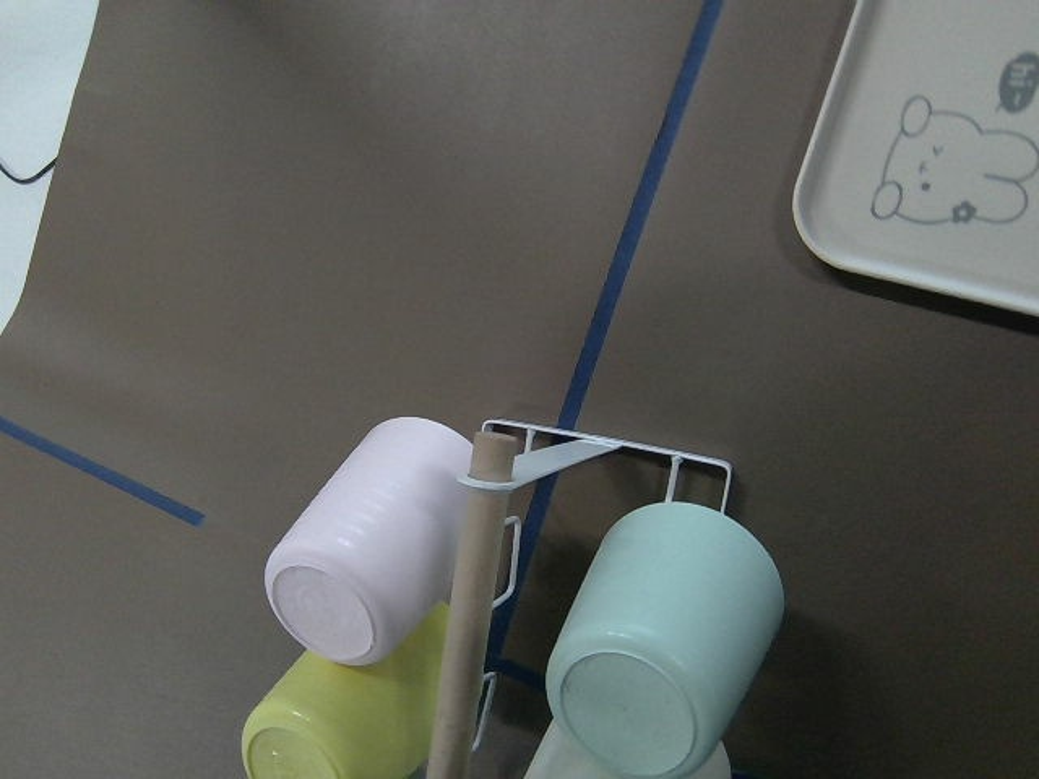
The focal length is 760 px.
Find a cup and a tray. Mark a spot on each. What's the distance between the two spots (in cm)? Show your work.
Cup: pixel (676, 612), depth ≈ 24.4 cm
Tray: pixel (918, 182), depth ≈ 33.6 cm
Offset across the image ≈ 20.8 cm
Depth offset = 33.6 − 24.4 = 9.2 cm
Straight-line distance = √(offset across the image² + depth offset²) = √(20.8² + 9.2²) = 22.7 cm
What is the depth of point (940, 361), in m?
0.340
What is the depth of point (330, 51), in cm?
43.7
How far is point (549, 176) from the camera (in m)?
0.397
